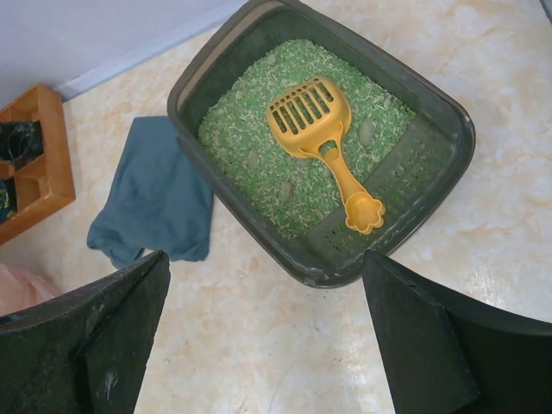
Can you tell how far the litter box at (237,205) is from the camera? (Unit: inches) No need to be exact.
16 inches
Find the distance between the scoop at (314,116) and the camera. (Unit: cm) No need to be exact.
40 centimeters
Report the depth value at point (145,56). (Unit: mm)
647 millimeters
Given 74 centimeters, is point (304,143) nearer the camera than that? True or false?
True
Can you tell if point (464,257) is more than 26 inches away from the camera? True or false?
False
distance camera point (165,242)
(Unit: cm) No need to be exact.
49 centimeters
